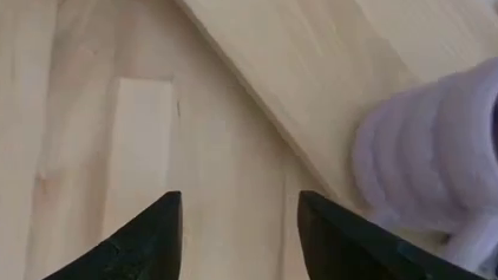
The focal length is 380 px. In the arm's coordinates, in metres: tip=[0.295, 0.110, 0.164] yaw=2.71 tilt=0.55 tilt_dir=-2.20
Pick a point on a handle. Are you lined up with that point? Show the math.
Handle: at (474, 242)
Where the gripper would land: (193, 207)
Offset right in the image ≈ 0.110 m
Offset up in the image ≈ -0.016 m
Image right, in the arm's axes = (cos(yaw), sin(yaw)) = (cos(2.71), sin(2.71)) = (-0.908, 0.418)
Image up, in the arm's axes = (-sin(yaw), cos(yaw)) = (-0.418, -0.908)
Move = offset right * image right + offset up * image up = 0.110 * (-0.908, 0.418) + (-0.016) * (-0.418, -0.908) = (-0.093, 0.061) m
Goal = tip + move = (0.295, 0.110) + (-0.093, 0.061) = (0.202, 0.171) m
Length of the move = sqrt((-0.093)^2 + 0.061^2) = 0.111 m
Lined up (within 0.02 m)? 0.111 >= 0.02, so no
